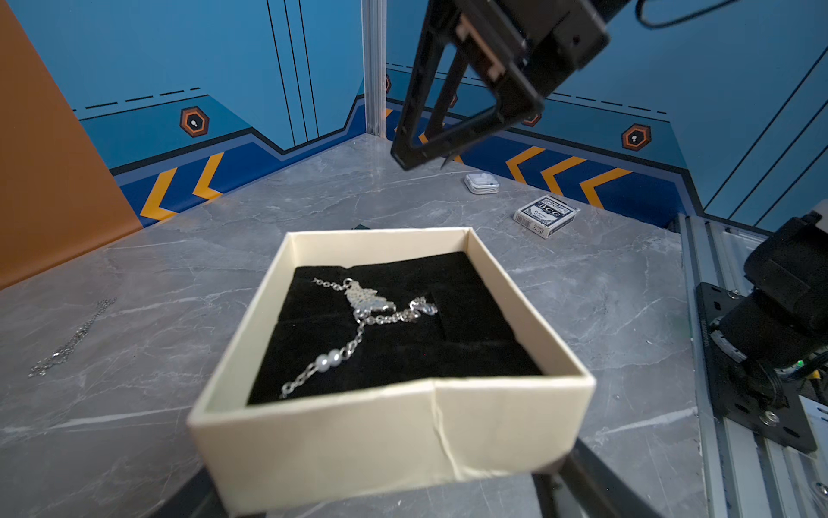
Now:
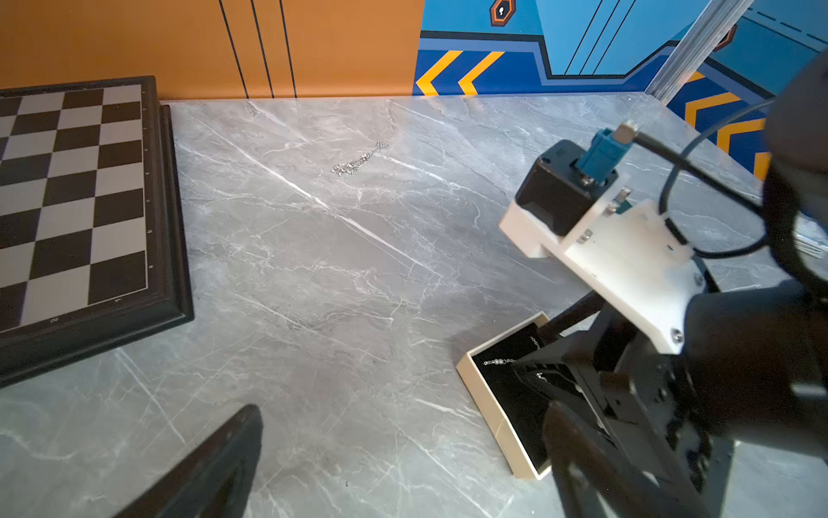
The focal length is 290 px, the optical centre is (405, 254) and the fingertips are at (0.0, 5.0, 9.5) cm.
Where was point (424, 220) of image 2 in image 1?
[184, 354]
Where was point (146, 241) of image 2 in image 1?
out of view
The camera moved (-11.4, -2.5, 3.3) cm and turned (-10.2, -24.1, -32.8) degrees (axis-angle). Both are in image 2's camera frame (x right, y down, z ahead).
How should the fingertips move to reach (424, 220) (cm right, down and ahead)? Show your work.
Same point in image 1: (184, 354)
Lens distortion: small
With the camera's turn undone = (184, 354) rotated by (10.2, 24.1, 32.8) degrees = (332, 211)
Shift in x = 332 - 424 = -92 px
Pixels from centre = 332 - 405 = -73 px
Depth = (focal length · move right - pixels from centre · move ahead) / shift = (290 · (-11.4) - (-73) · 3.3) / (-92) = (-3306 - (-240.9)) / (-92) = -3065.1 / (-92) = 33.3 cm
Right of the camera ≈ 2.3 cm
Down from the camera ≈ -3.6 cm
From the fingertips = (right, down, depth) - fingertips = (2.3, -3.6, 33.3) - (0.0, 5.0, 9.5) = (2.3, -8.6, 23.8) cm
If I closed now, would that point be between the fingertips? no
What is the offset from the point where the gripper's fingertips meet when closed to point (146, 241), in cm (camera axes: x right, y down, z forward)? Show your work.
Same point in image 1: out of view, so can't triangulate
Depth ≈ 23.7 cm
Right of the camera = (x - centre x) · depth / focal length = (146 - 405) · 23.7 / 290 = -21.2 cm
Down from the camera = (y - centre y) · depth / focal length = (241 - 254) · 23.7 / 290 = -1.1 cm
From the fingertips = (right, down, depth) - fingertips = (-21.2, -1.1, 23.7) - (0.0, 5.0, 9.5) = (-21.2, -6.1, 14.2) cm
If I closed now, would that point be between the fingertips? no
